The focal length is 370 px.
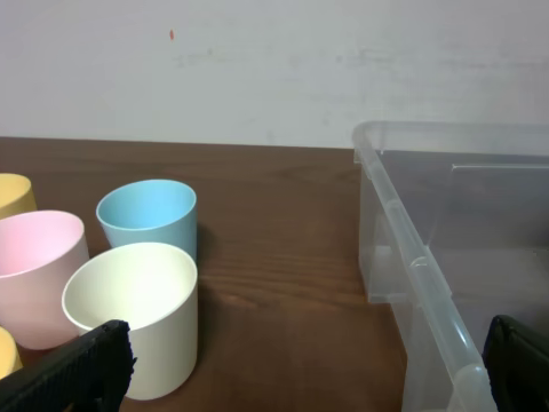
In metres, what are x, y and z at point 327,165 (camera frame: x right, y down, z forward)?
(0.081, -0.061, 0.554)

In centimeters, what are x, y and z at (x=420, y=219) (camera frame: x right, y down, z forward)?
(14.5, 1.3, 35.8)

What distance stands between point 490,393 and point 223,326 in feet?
0.735

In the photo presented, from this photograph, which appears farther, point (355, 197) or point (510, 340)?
point (355, 197)

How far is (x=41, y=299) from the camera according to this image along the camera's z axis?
0.852 ft

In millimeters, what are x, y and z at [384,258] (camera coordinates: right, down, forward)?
(91, 43, 299)

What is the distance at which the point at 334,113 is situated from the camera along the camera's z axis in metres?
0.561

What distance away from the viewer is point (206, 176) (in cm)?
52.4

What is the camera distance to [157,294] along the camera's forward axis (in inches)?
10.87

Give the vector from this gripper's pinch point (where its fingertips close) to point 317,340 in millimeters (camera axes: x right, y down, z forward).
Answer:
(28, 72, 196)

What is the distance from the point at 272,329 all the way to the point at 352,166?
31.9 cm

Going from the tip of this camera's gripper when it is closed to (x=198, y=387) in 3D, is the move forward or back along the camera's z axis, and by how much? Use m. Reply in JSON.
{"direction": "forward", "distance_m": 0.166}

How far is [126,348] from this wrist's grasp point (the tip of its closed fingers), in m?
0.044

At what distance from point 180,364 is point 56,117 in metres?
0.525

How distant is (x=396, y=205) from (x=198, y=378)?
18.3 cm

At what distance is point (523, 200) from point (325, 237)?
0.655 feet

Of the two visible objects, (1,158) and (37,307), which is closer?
(37,307)

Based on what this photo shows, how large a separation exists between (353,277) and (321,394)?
0.123 meters

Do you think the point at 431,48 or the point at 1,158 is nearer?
the point at 431,48

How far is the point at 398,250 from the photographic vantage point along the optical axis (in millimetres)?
181

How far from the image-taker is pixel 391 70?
1.695 feet

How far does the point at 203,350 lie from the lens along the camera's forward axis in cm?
28.6

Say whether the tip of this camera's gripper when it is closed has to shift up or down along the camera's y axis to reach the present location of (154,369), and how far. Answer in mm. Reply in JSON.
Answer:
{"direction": "down", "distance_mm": 66}

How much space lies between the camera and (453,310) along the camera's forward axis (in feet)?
0.466

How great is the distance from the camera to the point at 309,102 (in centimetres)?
55.6

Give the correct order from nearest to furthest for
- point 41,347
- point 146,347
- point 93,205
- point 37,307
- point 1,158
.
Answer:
point 146,347 → point 37,307 → point 41,347 → point 93,205 → point 1,158

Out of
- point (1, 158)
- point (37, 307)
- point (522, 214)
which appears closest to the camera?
point (37, 307)
